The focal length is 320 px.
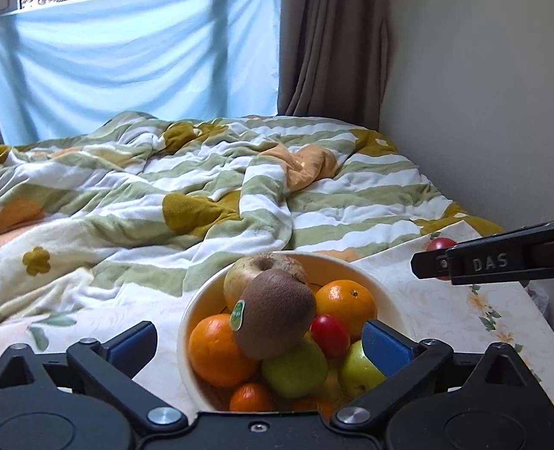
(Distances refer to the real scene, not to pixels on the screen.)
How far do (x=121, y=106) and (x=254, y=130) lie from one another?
2.060 ft

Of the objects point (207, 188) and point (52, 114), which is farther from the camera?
point (52, 114)

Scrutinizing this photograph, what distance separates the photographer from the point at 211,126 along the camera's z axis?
3.576 feet

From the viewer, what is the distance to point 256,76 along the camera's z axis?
4.410ft

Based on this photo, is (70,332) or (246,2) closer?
(70,332)

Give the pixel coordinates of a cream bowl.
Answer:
[349, 261]

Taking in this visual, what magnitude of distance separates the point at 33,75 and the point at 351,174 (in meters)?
1.338

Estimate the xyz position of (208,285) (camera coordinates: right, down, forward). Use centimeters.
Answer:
(-5.9, 5.2, 27.1)

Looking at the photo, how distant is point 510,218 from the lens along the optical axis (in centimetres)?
75.1

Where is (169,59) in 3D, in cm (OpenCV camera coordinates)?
(-43.8, -70.6, 116.4)

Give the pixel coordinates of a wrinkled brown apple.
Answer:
[255, 271]

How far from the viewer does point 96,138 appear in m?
0.941

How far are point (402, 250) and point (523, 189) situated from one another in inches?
24.42

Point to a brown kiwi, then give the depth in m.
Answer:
(274, 316), 0.193 m

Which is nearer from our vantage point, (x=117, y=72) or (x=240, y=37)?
(x=117, y=72)

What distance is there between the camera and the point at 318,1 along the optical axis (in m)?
1.016

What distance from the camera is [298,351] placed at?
20.7 centimetres

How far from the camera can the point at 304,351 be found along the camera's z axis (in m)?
0.208

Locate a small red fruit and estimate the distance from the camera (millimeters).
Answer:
(330, 335), 220 millimeters

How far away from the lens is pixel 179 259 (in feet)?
1.938

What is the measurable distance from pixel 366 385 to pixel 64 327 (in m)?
0.282
